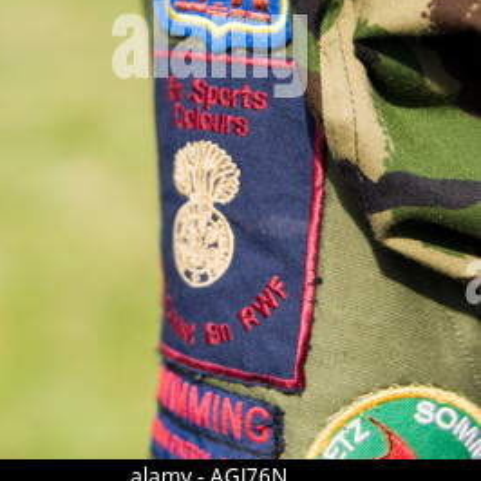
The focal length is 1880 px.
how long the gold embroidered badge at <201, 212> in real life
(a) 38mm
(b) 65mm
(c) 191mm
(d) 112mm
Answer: (a)
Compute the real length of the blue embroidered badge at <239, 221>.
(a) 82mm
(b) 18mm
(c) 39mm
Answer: (a)
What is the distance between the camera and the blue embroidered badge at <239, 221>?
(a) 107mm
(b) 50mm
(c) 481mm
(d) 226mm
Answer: (c)
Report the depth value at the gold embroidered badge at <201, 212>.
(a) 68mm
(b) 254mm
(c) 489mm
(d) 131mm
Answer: (c)
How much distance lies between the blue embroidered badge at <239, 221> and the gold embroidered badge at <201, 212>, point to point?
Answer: 13mm
